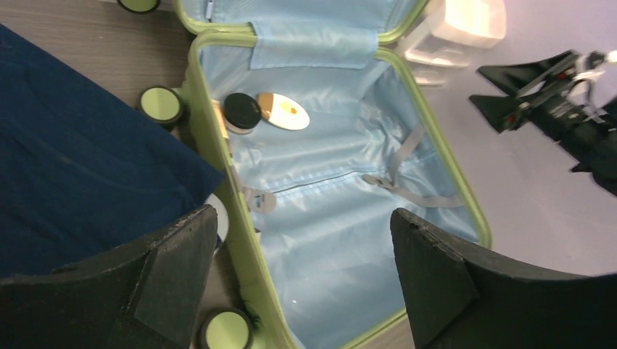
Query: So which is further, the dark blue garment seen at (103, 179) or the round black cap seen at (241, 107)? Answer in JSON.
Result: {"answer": "round black cap"}
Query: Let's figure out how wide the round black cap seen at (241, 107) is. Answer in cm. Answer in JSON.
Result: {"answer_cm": 6.0}
